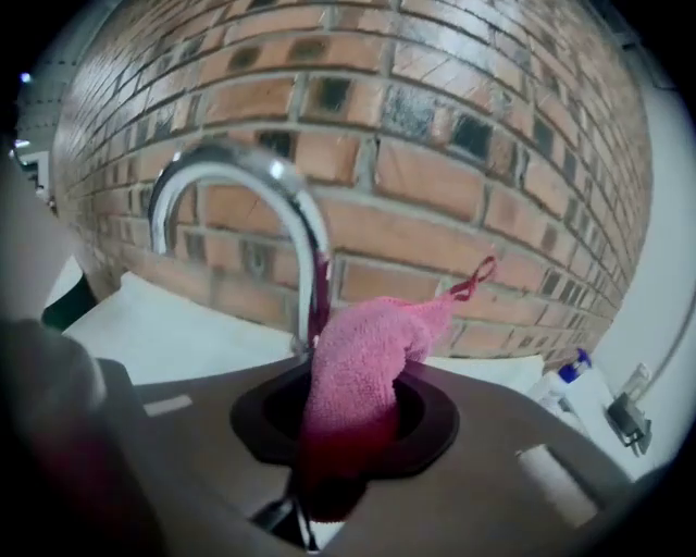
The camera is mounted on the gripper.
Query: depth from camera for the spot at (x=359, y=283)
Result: Around 18.1 centimeters.
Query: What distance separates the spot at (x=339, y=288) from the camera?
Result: Around 18.5 centimeters.
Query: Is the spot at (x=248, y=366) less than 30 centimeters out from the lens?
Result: Yes.
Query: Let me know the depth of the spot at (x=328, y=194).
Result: Around 14.3 centimeters.
